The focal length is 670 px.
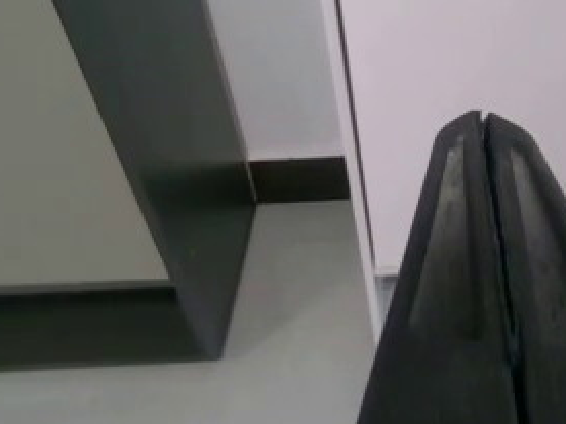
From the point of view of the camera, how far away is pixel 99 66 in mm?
543

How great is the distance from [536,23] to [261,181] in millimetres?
535

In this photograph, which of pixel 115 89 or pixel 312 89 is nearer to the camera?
pixel 115 89

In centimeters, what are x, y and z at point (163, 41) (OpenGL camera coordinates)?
(-10.9, 15.8, -65.6)

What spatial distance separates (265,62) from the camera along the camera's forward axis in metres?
0.822

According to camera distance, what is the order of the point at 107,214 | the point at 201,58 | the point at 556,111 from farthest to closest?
the point at 201,58 → the point at 107,214 → the point at 556,111

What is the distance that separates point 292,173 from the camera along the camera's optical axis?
92.1cm

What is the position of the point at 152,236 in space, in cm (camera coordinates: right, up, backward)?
(-11.3, -2.1, -64.9)

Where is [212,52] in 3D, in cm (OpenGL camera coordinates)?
(-7.8, 18.2, -79.3)

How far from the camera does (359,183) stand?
575 mm

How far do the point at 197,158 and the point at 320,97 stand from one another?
0.187 m

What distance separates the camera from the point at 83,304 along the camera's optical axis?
0.785 metres

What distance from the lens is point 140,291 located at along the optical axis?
0.741m

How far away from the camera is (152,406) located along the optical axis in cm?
76.2

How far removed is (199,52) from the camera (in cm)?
75.6

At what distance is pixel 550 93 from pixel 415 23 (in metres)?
0.121

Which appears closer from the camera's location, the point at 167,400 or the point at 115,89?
the point at 115,89

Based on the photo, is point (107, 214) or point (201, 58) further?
point (201, 58)

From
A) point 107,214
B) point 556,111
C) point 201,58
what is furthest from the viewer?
point 201,58

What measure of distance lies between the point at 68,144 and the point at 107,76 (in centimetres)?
6.8

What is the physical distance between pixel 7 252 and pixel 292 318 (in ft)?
0.979

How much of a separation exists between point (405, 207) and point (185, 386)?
13.03 inches

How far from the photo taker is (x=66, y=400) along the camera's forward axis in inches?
31.10
